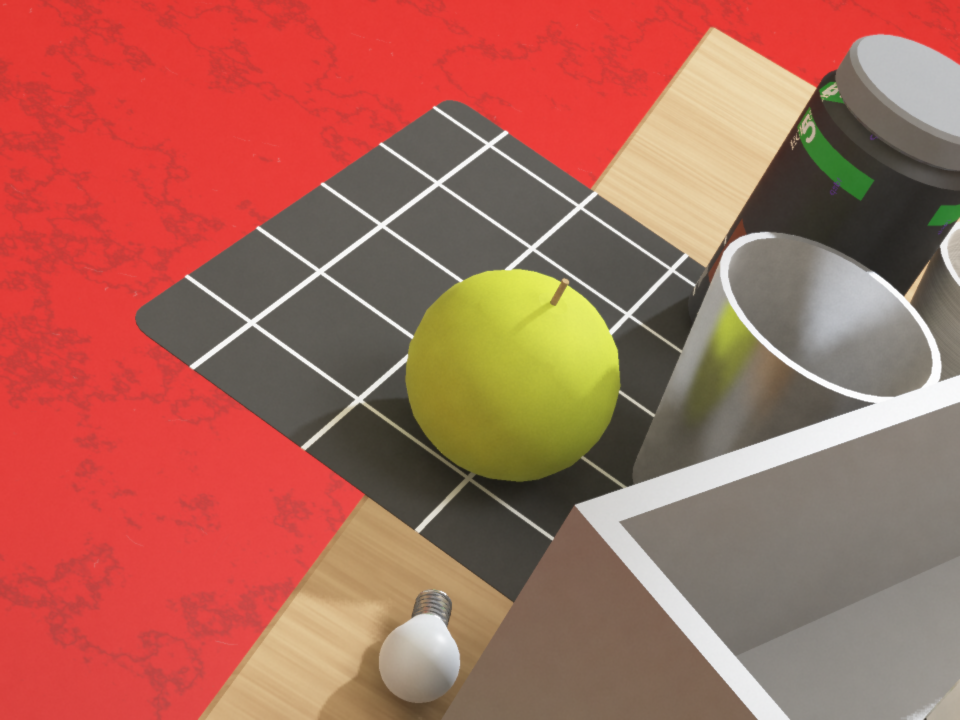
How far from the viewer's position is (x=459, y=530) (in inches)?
26.94

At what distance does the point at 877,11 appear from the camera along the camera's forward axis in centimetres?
296.9

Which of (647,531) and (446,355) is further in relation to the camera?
(446,355)

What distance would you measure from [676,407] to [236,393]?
0.153m

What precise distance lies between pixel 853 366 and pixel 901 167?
76mm

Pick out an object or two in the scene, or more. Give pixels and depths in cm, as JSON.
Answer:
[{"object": "cup", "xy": [806, 325], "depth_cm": 74.0}]

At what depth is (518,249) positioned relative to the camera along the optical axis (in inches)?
32.39

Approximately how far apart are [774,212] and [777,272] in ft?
0.192

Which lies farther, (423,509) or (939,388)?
(423,509)

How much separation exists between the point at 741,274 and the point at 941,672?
16.1 cm

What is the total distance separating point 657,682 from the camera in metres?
0.516

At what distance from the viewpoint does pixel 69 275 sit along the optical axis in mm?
1818

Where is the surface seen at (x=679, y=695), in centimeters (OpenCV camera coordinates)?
(5.0, 8.5, 51.2)

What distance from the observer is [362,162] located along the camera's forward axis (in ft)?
2.703

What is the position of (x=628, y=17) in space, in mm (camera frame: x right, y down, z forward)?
(193, -446, 2634)

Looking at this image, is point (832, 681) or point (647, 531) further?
point (832, 681)

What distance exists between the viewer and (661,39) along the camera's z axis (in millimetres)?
2625

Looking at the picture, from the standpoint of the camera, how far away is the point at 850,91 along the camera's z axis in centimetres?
75.0
